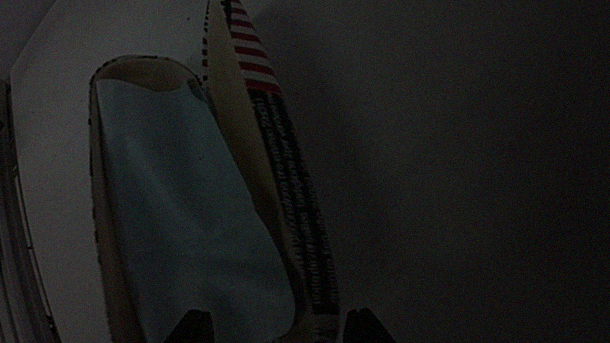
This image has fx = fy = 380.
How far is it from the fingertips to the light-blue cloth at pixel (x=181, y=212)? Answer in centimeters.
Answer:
approximately 7.1cm
